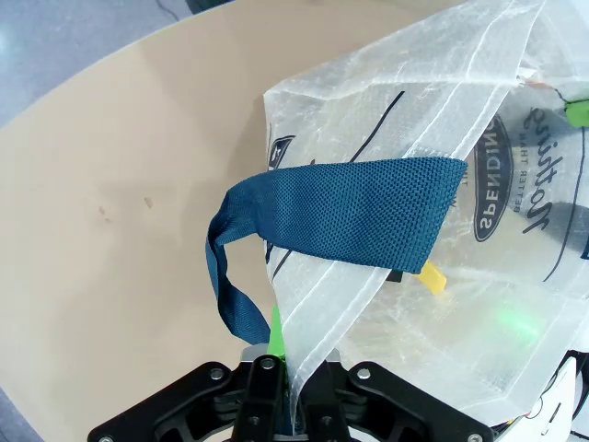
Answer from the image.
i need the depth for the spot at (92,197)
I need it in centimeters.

32.9 cm

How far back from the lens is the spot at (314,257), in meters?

0.125 m

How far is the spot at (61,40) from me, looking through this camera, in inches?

29.0 in

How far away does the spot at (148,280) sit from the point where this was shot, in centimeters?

35.6 cm

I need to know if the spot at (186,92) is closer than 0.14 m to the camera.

Nope

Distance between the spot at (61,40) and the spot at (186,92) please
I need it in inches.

35.3 in

